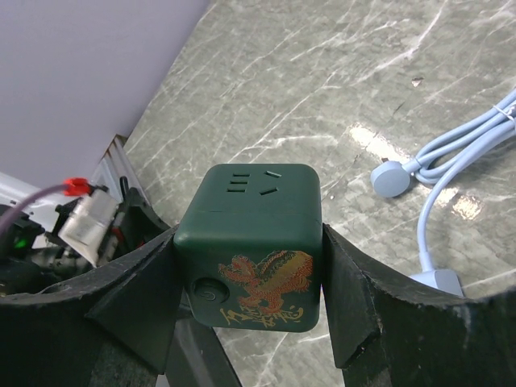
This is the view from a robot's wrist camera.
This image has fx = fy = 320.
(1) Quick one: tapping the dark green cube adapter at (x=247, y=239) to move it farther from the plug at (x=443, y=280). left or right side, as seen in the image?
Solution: Right
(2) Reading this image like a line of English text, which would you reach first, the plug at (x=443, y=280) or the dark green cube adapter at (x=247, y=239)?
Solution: The dark green cube adapter
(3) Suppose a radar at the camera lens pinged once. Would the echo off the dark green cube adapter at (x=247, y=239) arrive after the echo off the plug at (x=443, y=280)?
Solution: No
